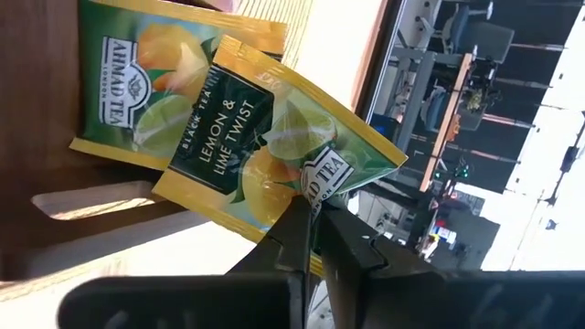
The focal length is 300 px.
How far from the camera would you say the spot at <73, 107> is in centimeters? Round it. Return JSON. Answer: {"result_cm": 12}
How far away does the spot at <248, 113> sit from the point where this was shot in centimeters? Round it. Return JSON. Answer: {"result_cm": 10}
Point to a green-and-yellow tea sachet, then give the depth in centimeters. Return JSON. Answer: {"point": [275, 151], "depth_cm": 10}
